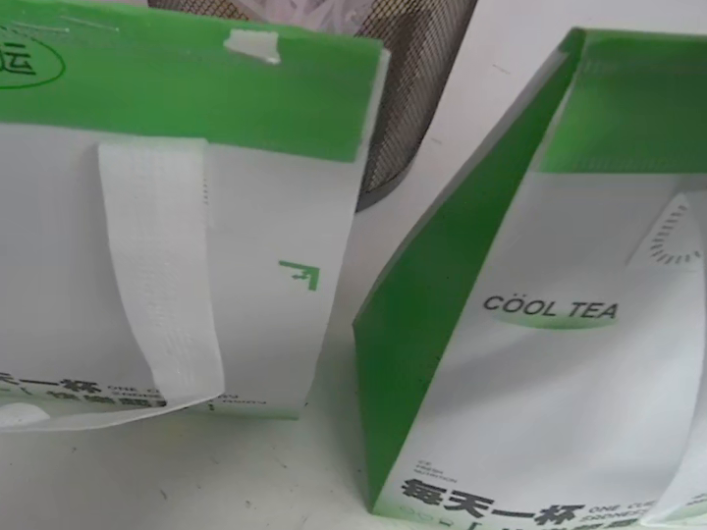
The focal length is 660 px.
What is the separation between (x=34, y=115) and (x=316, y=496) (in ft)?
0.879

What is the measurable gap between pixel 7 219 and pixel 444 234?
14.6 cm

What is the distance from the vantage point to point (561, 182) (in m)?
0.190

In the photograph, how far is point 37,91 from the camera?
14.8 cm

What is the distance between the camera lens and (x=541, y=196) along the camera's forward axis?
0.194 meters

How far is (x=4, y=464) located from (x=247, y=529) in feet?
0.467

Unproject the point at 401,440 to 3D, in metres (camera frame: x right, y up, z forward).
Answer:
(0.020, -0.076, 0.304)

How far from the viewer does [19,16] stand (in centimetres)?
13.3

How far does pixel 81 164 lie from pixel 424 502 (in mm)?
250

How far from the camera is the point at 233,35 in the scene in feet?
0.473

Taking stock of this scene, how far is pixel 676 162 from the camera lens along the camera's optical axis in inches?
7.27

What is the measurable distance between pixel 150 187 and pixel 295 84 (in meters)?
0.046

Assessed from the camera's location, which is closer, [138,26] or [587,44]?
[138,26]

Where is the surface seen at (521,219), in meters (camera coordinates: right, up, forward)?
(0.046, 0.011, 0.200)

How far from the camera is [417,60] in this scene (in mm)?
384

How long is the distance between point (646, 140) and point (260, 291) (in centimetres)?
11.9

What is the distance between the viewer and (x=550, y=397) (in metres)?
0.265

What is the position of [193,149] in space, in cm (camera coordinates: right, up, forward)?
(-4.1, 2.7, 16.6)

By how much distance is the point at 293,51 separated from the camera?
147mm
